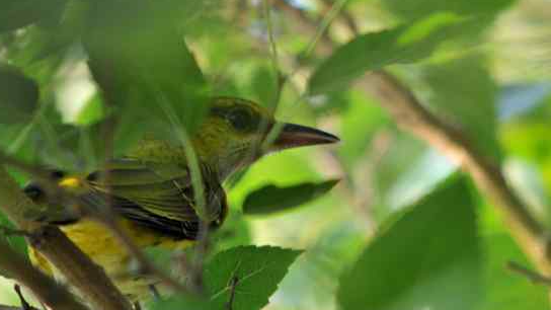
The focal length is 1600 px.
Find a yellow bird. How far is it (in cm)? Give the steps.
Position in the image: (163, 188)
Edge pixels: (32, 261), (312, 128)
Apparent size = sqrt((312 - 32)**2 + (261 - 128)**2) = 310 px
Physical size ~ 12.7 cm
Distance = focal length * physical size / apparent size = 1600 * 12.7 / 310 = 65.5 cm
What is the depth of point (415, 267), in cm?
38.1
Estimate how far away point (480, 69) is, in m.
0.832
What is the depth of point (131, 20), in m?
0.404
